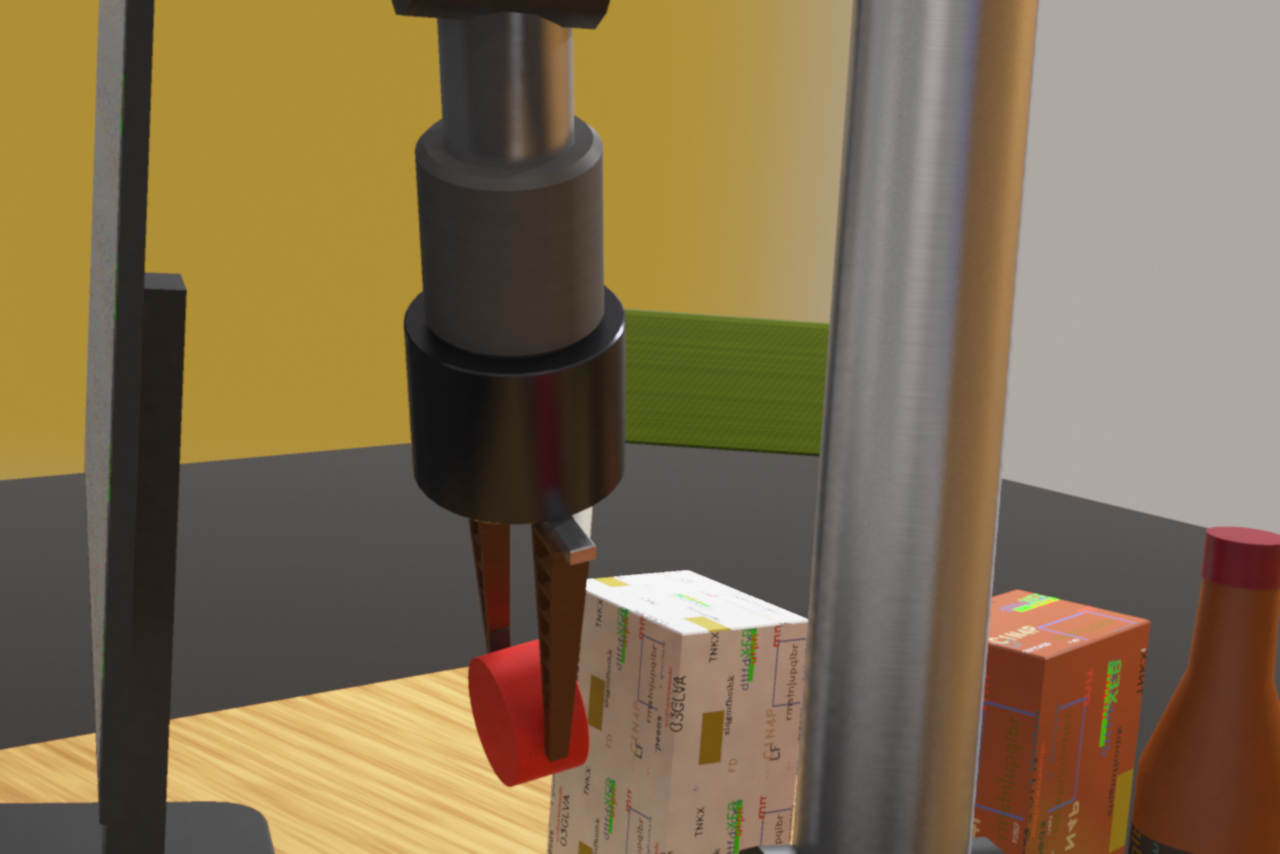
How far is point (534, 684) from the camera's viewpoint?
0.863 meters

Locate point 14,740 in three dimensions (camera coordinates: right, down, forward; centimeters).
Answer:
(-99.2, 49.7, 371.4)

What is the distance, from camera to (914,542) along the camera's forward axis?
1.751 ft

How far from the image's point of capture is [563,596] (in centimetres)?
80.4

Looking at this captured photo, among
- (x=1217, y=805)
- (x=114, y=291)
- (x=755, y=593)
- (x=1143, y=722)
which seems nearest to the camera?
(x=114, y=291)

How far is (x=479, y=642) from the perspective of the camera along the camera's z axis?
4481 millimetres

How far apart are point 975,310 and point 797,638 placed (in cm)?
46.8

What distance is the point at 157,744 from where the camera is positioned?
3.288 ft

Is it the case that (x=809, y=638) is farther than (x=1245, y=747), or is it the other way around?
(x=1245, y=747)

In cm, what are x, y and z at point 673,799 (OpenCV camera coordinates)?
(1.4, 15.3, 96.1)

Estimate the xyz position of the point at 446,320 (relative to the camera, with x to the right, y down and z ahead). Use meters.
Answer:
(-0.063, -0.035, 0.765)

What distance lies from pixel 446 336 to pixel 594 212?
6.4 centimetres

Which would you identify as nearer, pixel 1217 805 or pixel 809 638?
pixel 809 638

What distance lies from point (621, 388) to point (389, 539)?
4.522 m

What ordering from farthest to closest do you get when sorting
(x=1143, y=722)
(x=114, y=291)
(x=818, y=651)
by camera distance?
(x=1143, y=722), (x=114, y=291), (x=818, y=651)

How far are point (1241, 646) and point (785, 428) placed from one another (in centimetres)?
200.6

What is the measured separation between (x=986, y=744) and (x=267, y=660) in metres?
3.444

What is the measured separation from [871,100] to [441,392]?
27.7 cm

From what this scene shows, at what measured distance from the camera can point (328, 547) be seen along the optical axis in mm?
5154

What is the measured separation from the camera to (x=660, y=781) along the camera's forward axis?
965 mm

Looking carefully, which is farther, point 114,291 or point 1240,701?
point 1240,701

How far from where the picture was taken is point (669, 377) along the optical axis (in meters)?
2.858

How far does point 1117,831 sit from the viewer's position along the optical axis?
984 millimetres
